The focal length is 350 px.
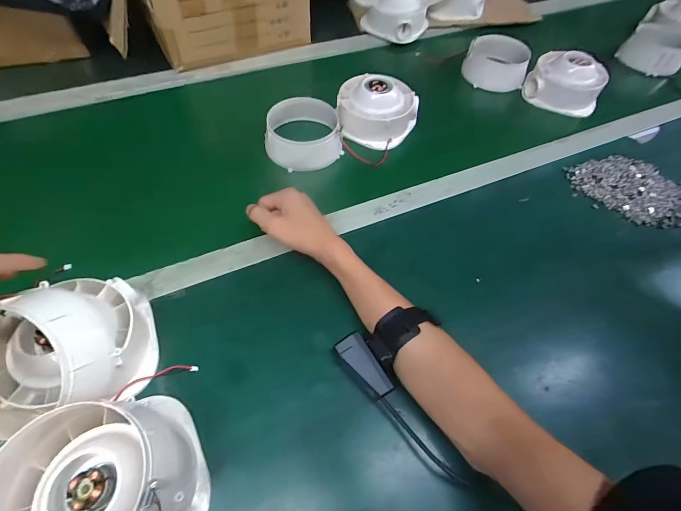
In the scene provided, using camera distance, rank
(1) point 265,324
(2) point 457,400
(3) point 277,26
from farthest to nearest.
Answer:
(3) point 277,26, (1) point 265,324, (2) point 457,400

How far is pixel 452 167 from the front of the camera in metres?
0.900

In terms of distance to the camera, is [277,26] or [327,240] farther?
[277,26]

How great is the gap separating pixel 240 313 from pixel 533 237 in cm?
59.2

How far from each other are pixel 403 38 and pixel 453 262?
53.7cm

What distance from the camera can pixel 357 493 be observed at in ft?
1.110

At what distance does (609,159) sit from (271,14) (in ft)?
2.146

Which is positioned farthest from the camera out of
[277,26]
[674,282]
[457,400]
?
[277,26]

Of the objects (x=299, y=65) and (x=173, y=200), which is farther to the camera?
(x=299, y=65)

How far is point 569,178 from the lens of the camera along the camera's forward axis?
564 mm

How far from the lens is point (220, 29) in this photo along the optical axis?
65.2 centimetres

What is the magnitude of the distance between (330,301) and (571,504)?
261 millimetres

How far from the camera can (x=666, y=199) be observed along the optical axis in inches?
20.80

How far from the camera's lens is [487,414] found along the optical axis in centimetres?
30.5

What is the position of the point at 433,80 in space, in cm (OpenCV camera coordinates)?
(21.2, -39.8, 79.9)

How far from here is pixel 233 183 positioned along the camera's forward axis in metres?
0.592

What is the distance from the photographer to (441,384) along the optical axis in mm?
335

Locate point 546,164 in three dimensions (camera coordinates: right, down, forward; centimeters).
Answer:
(34.8, -15.3, 59.2)

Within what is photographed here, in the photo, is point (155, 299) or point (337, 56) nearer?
point (155, 299)

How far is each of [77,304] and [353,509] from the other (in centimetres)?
31.8

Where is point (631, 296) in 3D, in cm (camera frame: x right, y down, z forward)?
(45.1, 6.3, 54.4)

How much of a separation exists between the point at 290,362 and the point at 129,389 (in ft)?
0.534

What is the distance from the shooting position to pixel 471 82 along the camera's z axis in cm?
73.8
